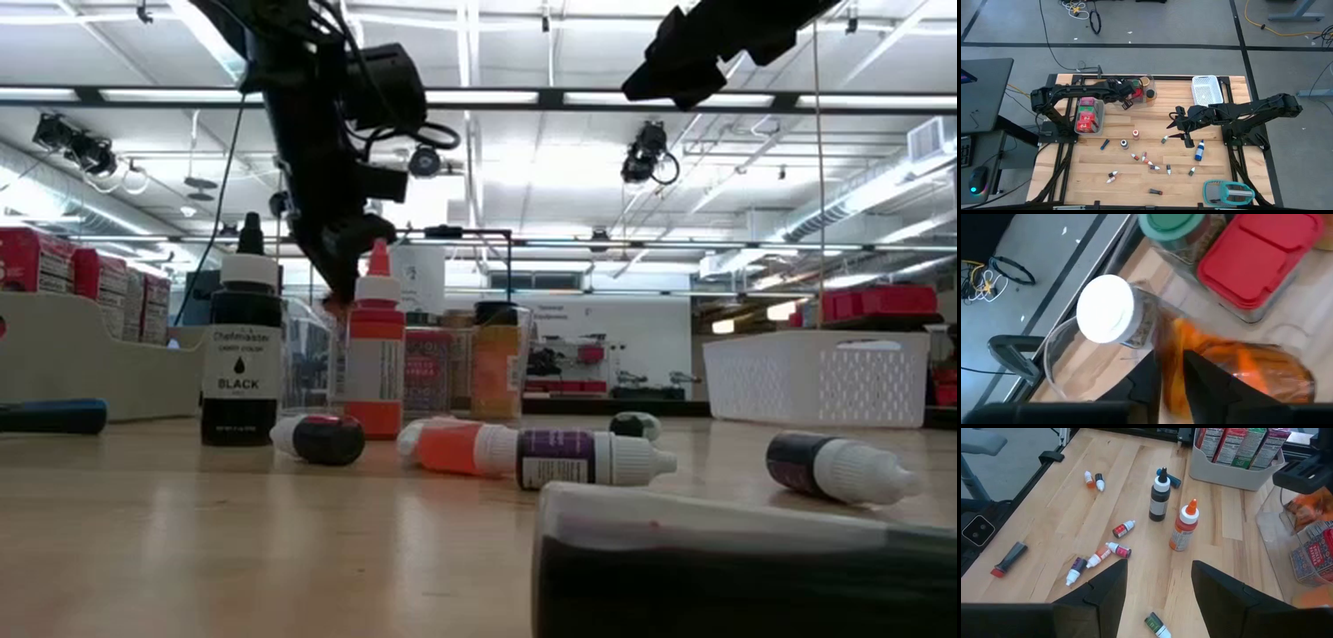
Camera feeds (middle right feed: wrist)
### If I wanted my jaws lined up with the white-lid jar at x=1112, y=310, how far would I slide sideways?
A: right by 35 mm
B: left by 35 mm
B

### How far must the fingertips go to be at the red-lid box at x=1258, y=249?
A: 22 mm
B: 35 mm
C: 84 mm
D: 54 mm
C

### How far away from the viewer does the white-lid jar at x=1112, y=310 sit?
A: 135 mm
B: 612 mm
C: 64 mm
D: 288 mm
A

